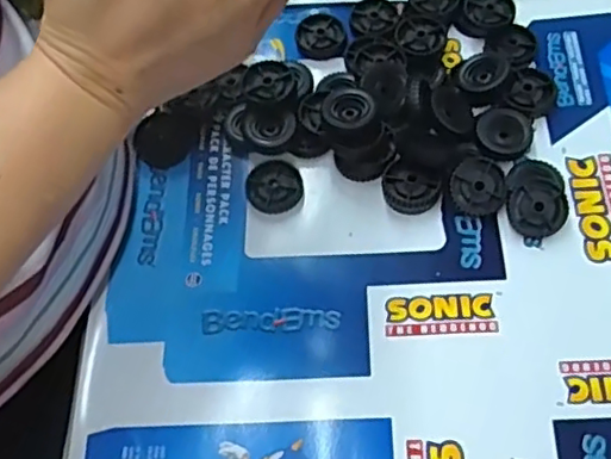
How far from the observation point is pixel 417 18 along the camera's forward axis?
24.09 inches

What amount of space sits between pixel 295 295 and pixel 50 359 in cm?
17.8

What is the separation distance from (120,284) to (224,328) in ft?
0.289

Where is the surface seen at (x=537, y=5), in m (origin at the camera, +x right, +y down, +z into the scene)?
(0.209, -0.201, 0.632)

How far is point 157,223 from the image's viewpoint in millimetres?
565

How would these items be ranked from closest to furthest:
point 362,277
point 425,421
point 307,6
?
1. point 425,421
2. point 362,277
3. point 307,6

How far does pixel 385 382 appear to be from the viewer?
48.6 cm

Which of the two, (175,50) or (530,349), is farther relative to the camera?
(530,349)

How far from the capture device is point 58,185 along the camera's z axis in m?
0.301

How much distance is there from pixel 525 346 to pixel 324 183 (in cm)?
20.0

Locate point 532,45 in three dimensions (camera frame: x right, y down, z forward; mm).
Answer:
(194, -157, 601)

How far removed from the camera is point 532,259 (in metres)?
0.518

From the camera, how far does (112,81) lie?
0.309m

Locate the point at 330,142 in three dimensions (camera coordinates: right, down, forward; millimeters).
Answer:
(20, -70, 569)

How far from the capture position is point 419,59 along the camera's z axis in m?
0.600

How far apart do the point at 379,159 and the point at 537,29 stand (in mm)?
208

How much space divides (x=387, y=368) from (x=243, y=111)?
0.248 meters

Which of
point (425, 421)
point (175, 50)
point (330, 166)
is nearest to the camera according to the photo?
point (175, 50)

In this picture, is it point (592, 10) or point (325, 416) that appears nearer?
point (325, 416)

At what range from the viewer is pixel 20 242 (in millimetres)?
295

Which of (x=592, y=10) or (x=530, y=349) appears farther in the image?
(x=592, y=10)

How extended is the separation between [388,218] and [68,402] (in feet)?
0.886

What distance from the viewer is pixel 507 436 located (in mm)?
460
